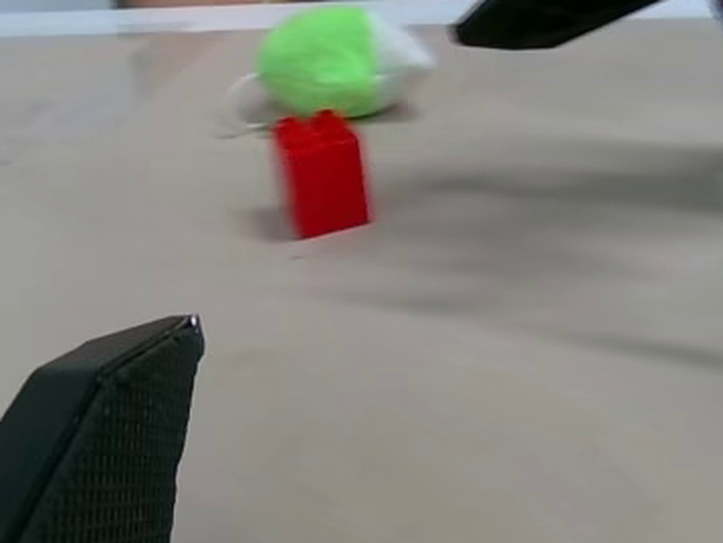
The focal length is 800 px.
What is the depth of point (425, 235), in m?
0.31
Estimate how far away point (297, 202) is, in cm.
30.5
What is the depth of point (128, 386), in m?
0.08
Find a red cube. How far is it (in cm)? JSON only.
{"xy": [320, 154], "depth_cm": 29.8}
